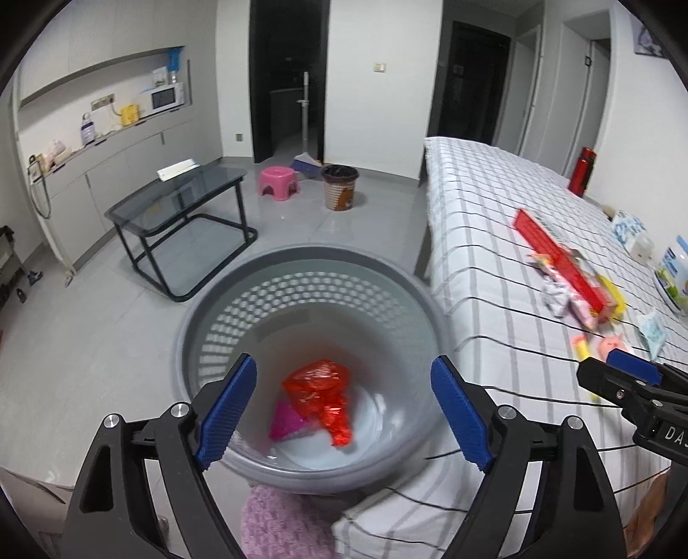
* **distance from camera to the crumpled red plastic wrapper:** 0.37 metres
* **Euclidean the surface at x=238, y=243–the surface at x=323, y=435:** 1.37 metres
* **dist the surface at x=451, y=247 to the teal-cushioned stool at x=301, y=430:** Teal-cushioned stool not found
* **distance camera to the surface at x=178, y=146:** 1.89 metres
